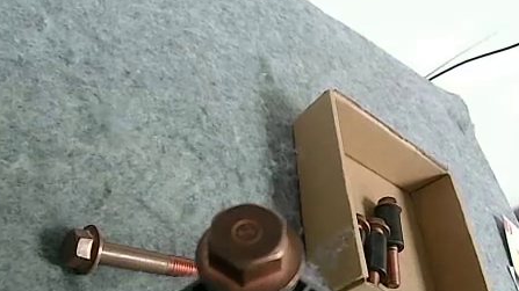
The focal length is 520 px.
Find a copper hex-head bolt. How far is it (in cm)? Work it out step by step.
Position in the image: (249, 253)
Endpoints: (205, 232), (298, 279)
Apparent size = sqrt((298 - 205)^2 + (279 - 232)^2) = 104 px
True size: about 2.2 cm
Distance from the camera = focal length * true size / apparent size = 520 * 2.2 / 104 = 11.0 cm
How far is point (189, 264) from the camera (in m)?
0.241
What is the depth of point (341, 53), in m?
0.509
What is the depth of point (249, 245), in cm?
10.8
